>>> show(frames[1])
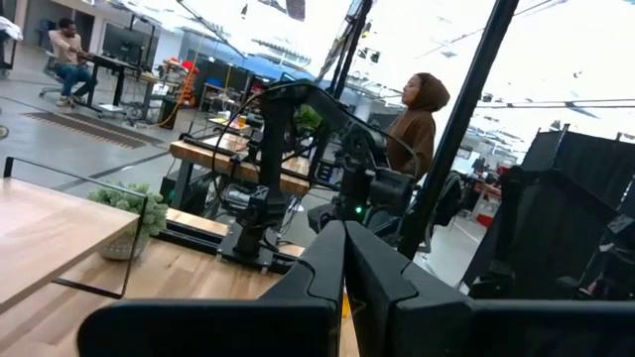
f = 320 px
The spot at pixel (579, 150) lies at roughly 2.51m from the camera.
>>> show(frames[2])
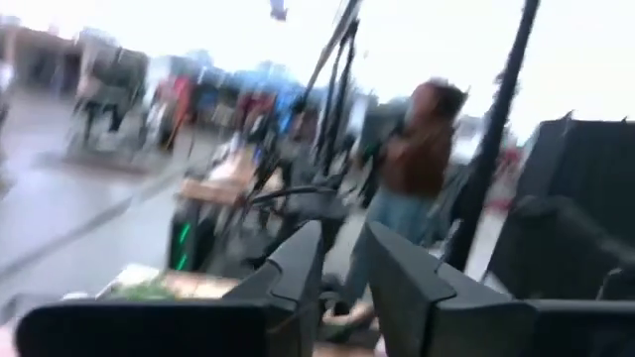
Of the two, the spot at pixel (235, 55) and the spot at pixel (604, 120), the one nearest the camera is the spot at pixel (604, 120).
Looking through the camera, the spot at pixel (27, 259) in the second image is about 2.16m away.
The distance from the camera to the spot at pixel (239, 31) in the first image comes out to 4.78m.
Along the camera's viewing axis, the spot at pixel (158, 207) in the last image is 3.45m out.
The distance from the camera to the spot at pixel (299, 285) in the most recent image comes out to 0.06m.
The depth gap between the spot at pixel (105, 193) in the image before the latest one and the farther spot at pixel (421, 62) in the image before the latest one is 3.87m.
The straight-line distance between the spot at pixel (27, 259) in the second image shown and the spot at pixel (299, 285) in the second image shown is 2.93m.
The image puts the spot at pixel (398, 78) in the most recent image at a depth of 4.11m.
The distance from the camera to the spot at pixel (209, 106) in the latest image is 4.92m.
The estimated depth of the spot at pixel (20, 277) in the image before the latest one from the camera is 0.30m.
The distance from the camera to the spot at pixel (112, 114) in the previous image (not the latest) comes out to 4.87m.
